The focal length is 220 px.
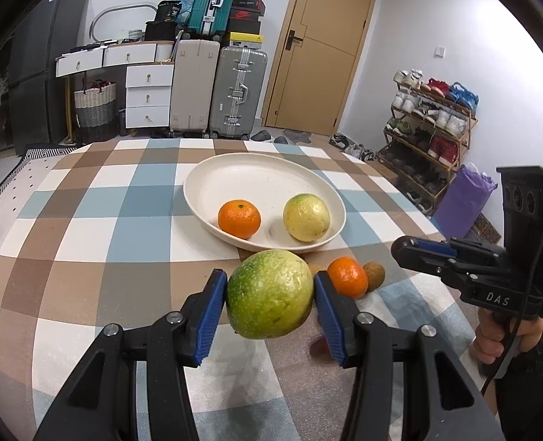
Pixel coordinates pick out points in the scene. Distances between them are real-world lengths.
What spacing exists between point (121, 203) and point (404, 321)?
0.428 meters

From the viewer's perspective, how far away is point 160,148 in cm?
43.9

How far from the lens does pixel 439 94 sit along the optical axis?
124.0cm

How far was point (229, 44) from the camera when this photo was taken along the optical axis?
62.01 inches

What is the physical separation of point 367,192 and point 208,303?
49.1 cm

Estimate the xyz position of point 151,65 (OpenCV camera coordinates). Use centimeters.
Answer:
(-101.6, -131.4, 133.3)

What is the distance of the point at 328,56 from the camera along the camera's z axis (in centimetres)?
246.2

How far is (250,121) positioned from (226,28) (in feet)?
3.325

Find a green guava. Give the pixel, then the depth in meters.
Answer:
[270, 294], 0.101 meters

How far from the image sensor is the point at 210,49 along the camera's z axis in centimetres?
141.8

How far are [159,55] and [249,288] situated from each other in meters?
2.112

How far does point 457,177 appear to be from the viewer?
124.0 centimetres

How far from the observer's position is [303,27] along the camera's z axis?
6.868 feet

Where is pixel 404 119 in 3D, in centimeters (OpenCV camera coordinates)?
(140.8, -105.8, 186.5)

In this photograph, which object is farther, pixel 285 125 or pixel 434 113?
pixel 285 125

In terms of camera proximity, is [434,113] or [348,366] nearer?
[348,366]

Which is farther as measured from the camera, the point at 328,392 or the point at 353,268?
the point at 353,268

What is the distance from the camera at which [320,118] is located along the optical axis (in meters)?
3.176
